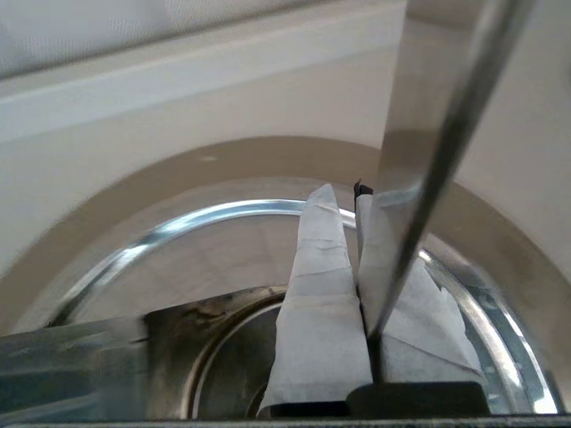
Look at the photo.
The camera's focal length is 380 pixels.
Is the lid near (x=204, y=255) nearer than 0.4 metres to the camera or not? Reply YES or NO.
YES.
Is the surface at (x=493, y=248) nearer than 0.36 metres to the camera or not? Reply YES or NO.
YES.
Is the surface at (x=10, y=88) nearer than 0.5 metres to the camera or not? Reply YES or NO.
YES.
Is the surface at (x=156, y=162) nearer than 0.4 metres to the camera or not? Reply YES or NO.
YES.
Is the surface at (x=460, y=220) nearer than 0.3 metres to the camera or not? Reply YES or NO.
YES.
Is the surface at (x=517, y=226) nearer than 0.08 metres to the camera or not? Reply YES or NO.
NO.
